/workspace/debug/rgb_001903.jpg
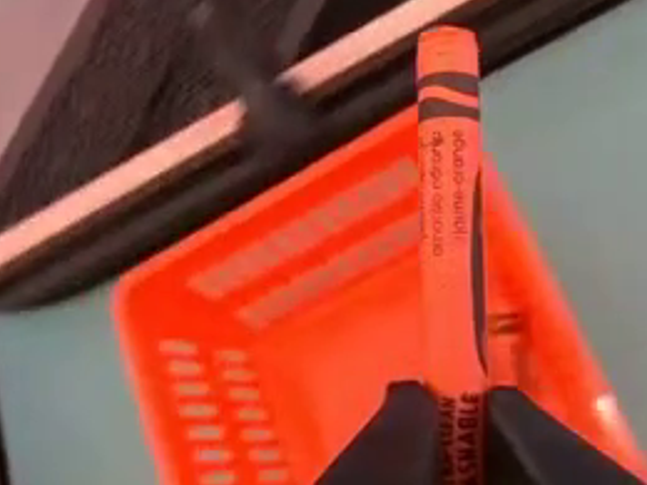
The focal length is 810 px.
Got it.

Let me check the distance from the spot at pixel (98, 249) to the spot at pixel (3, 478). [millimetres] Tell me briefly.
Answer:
It's about 101 mm.
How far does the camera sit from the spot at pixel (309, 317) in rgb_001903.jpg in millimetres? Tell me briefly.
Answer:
It's roughly 299 mm from the lens.
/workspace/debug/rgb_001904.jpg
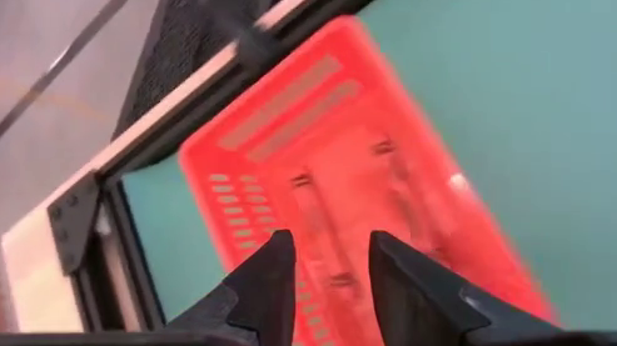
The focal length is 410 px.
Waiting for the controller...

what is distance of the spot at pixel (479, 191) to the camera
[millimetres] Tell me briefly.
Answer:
Around 233 mm.
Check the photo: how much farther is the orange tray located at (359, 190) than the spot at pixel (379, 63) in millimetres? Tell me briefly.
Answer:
It's 45 mm farther away.
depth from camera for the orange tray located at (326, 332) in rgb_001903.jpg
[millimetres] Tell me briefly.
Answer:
About 295 mm.
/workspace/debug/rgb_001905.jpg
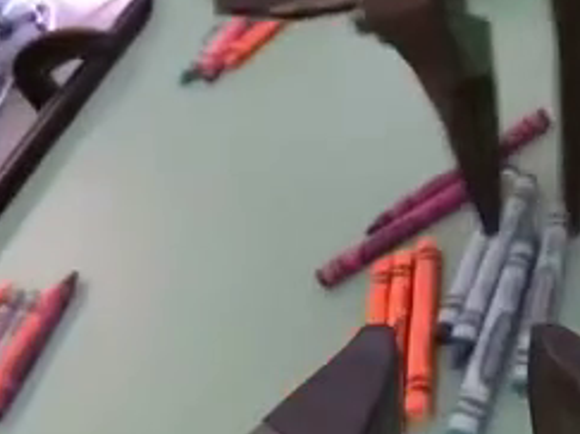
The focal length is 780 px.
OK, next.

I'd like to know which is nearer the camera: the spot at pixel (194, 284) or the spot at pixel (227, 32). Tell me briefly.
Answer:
The nearer one is the spot at pixel (194, 284).
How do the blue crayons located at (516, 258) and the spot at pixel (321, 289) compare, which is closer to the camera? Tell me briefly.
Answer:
The blue crayons located at (516, 258) is closer.
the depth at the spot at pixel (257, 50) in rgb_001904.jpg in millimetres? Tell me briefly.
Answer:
About 288 mm from the camera.
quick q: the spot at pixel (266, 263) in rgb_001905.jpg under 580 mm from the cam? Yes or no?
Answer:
Yes.
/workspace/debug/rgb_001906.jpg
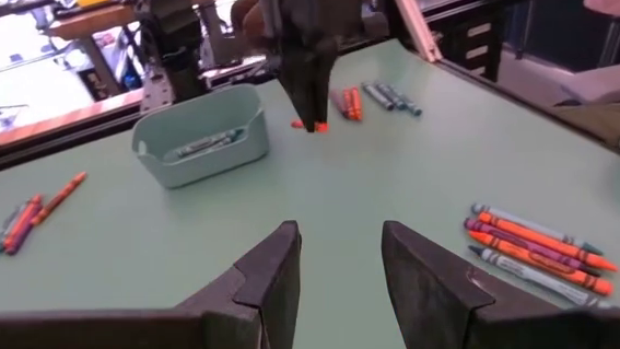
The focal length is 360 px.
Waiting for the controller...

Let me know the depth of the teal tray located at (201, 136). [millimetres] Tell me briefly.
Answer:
I'd say 484 mm.
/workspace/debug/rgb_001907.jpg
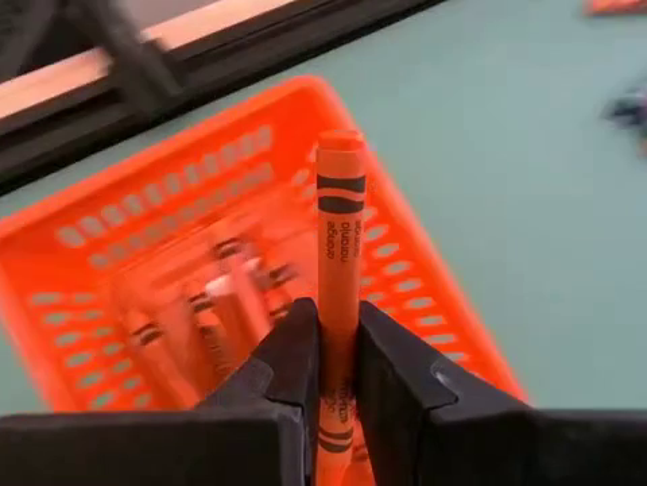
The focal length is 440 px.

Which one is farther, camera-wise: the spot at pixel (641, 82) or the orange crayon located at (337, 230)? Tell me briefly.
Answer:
The spot at pixel (641, 82) sits farther back.
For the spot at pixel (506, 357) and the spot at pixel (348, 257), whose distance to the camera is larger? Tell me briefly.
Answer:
The spot at pixel (506, 357) is farther.
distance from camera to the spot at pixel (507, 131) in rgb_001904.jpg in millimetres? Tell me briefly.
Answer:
233 mm.
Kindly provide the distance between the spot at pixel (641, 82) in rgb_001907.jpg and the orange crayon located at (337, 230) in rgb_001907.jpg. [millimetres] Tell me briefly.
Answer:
About 283 mm.
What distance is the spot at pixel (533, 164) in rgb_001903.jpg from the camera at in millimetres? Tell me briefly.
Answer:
It's about 292 mm away.
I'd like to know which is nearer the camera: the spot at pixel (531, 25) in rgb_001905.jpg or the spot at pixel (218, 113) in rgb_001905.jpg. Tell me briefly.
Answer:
The spot at pixel (531, 25) in rgb_001905.jpg is the nearer one.
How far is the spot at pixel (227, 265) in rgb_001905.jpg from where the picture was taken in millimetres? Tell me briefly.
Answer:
About 386 mm from the camera.
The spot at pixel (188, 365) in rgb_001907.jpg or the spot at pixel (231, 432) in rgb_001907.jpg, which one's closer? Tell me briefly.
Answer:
The spot at pixel (231, 432) in rgb_001907.jpg is closest.
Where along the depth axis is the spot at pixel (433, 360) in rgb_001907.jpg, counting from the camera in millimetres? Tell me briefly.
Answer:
Around 74 mm.
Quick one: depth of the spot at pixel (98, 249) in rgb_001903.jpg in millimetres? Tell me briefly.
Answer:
Estimated at 348 mm.
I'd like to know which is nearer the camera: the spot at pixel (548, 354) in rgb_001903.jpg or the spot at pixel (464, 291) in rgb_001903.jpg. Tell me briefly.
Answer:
Going with the spot at pixel (464, 291) in rgb_001903.jpg.
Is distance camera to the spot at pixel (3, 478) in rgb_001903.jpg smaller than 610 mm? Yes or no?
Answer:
Yes.
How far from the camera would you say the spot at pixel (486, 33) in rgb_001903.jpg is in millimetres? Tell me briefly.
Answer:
Depth: 308 mm.
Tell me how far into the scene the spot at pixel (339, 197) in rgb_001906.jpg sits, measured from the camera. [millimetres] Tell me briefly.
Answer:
Depth: 356 mm.
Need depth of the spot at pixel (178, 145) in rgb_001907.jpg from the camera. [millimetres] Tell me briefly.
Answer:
Depth: 144 mm.
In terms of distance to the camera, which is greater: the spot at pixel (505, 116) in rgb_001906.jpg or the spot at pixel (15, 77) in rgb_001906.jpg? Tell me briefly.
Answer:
The spot at pixel (15, 77) in rgb_001906.jpg, it's more distant.
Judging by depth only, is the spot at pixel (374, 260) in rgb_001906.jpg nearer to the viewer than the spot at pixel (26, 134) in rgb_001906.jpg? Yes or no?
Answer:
Yes.
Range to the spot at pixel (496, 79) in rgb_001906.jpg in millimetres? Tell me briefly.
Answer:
745 mm or so.
